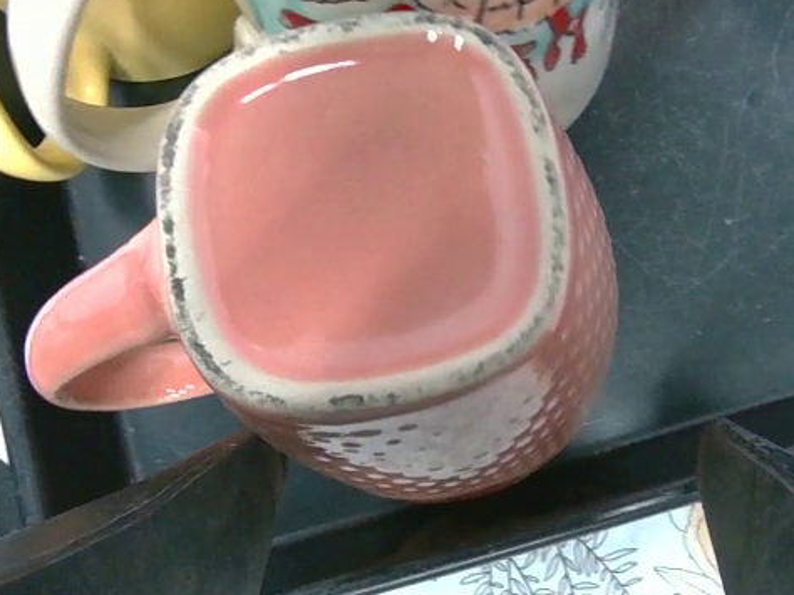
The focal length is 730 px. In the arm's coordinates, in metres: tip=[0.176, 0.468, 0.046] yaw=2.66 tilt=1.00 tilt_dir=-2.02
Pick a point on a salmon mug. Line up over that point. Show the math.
Salmon mug: at (359, 282)
Spot straight below the gripper: (488, 437)
Error right in the image ~ -0.011 m
Error up in the image ~ 0.019 m
Image right, in the arm's axes = (cos(yaw), sin(yaw)) = (cos(2.66), sin(2.66)) = (-0.886, 0.463)
Image up, in the arm's axes = (-sin(yaw), cos(yaw)) = (-0.463, -0.886)
Move = error right * image right + error up * image up = -0.011 * (-0.886, 0.463) + 0.019 * (-0.463, -0.886) = (0.001, -0.022) m
Target = tip + move = (0.176, 0.468) + (0.001, -0.022) = (0.177, 0.446) m
Distance to move = sqrt(0.001**2 + (-0.022)**2) = 0.022 m
Lined up already (within 0.02 m)? 0.022 >= 0.02, so no
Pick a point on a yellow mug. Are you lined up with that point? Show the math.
Yellow mug: at (158, 25)
Spot straight below the gripper: (488, 437)
Error right in the image ~ -0.081 m
Error up in the image ~ 0.100 m
Image right, in the arm's axes = (cos(yaw), sin(yaw)) = (cos(2.66), sin(2.66)) = (-0.886, 0.463)
Image up, in the arm's axes = (-sin(yaw), cos(yaw)) = (-0.463, -0.886)
Move = error right * image right + error up * image up = -0.081 * (-0.886, 0.463) + 0.100 * (-0.463, -0.886) = (0.025, -0.126) m
Target = tip + move = (0.176, 0.468) + (0.025, -0.126) = (0.201, 0.342) m
Distance to move = sqrt(0.025**2 + (-0.126)**2) = 0.128 m
Lined up (within 0.02 m)? 0.128 >= 0.02, so no
